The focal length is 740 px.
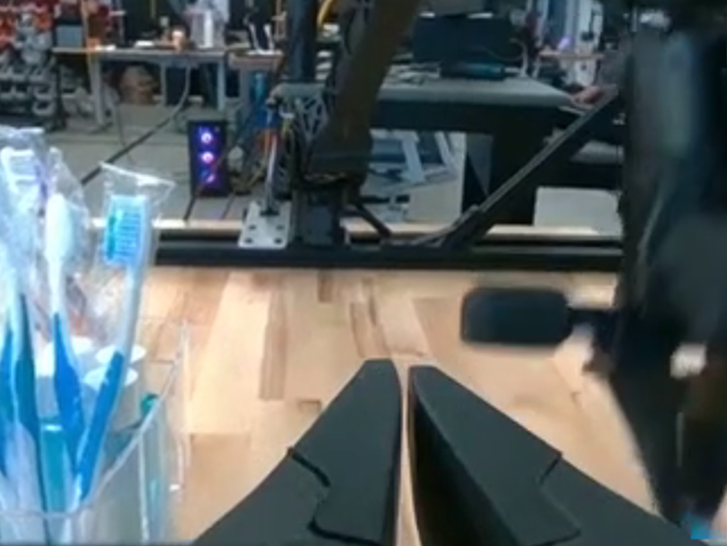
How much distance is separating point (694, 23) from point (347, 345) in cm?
36.0

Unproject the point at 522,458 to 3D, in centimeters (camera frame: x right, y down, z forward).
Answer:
(1.6, 1.9, 7.5)

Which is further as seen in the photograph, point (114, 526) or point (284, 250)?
point (284, 250)

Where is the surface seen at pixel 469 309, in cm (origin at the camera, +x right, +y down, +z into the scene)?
(4.4, 1.5, 30.7)

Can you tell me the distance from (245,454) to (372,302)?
0.829 ft

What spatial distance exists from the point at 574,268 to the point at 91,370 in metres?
0.574

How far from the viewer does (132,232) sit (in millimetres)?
297

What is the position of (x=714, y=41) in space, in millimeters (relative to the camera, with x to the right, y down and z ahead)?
(129, -85, 272)

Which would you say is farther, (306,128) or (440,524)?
(306,128)

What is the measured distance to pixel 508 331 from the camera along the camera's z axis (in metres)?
0.304

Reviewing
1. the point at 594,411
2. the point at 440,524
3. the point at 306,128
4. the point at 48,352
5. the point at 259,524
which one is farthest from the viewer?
the point at 306,128

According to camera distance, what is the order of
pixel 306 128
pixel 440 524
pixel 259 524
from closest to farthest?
pixel 259 524 → pixel 440 524 → pixel 306 128

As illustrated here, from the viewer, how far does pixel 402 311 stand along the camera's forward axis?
2.117 feet

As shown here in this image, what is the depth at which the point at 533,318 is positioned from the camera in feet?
1.004

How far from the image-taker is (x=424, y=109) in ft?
3.518

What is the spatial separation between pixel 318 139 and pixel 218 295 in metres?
0.176

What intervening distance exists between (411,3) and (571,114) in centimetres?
58.8

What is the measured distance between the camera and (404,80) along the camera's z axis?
3.903ft

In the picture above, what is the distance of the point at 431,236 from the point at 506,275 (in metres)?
0.086

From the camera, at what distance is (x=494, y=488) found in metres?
0.070

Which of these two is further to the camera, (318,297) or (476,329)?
(318,297)

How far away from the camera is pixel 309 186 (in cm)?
74.3

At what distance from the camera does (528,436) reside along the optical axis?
0.082m
